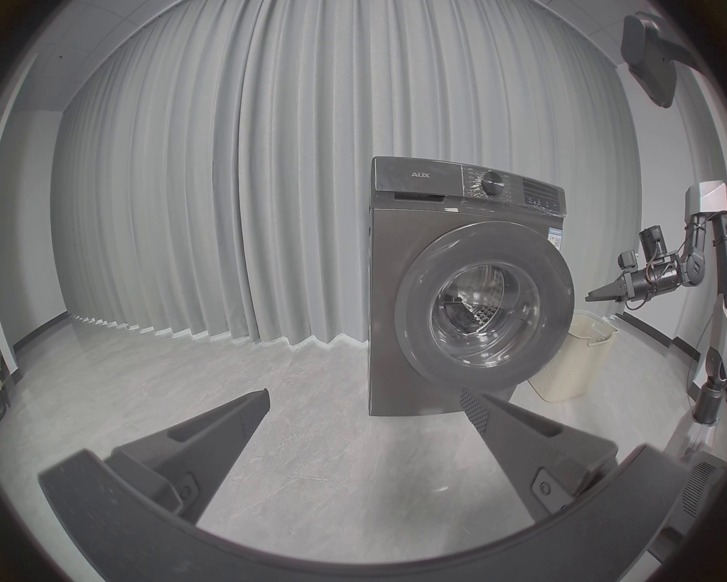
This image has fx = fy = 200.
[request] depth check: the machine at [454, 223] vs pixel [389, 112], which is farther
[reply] pixel [389, 112]
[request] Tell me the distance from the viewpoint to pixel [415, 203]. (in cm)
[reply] 44.8
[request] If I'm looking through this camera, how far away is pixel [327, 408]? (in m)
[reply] 0.740
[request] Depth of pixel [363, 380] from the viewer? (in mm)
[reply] 900
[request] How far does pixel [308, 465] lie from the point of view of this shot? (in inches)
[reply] 19.9
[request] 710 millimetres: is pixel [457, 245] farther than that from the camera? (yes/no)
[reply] no
